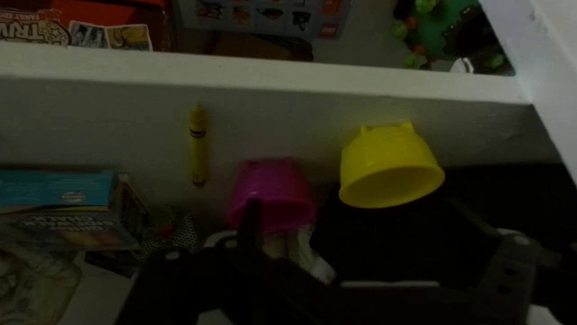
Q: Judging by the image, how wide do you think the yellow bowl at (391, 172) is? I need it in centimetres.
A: 5.4 cm
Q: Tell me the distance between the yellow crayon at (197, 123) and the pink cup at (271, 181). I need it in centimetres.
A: 6.3 cm
